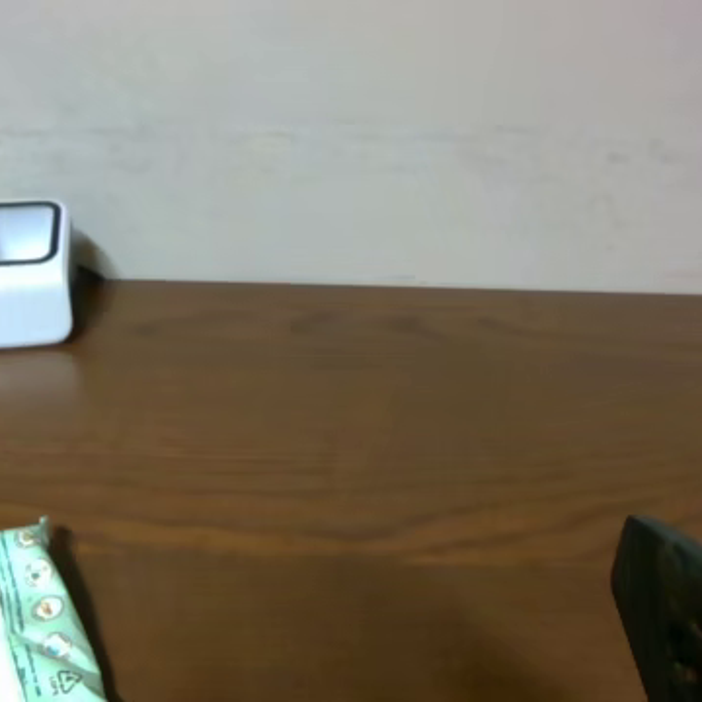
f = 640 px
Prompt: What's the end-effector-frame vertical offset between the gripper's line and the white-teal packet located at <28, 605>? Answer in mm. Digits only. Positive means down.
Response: 134

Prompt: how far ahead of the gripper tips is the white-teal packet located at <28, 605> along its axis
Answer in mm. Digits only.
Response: 120

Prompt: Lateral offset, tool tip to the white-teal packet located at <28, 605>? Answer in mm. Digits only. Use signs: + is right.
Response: -107

